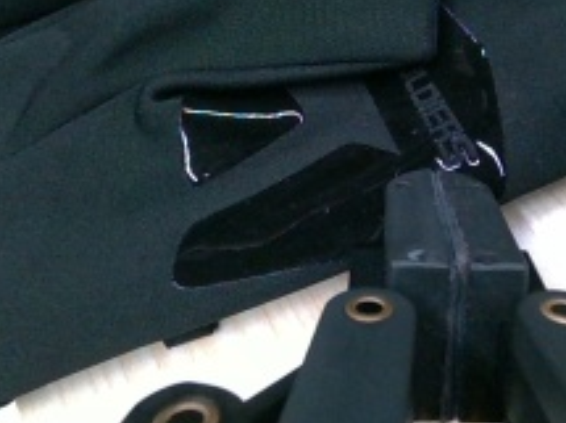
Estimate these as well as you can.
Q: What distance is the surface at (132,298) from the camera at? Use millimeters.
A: About 124 millimeters.
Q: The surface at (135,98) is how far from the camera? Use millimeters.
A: About 142 millimeters.
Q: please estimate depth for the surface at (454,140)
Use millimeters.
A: About 118 millimeters.
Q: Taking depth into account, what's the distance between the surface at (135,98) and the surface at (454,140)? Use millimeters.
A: About 76 millimeters.
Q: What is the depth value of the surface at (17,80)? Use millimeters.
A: About 157 millimeters.
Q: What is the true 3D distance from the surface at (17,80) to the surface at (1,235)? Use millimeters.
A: About 44 millimeters.
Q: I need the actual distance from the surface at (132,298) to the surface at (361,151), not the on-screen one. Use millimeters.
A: About 56 millimeters.
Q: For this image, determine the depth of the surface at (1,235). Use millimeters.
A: About 137 millimeters.
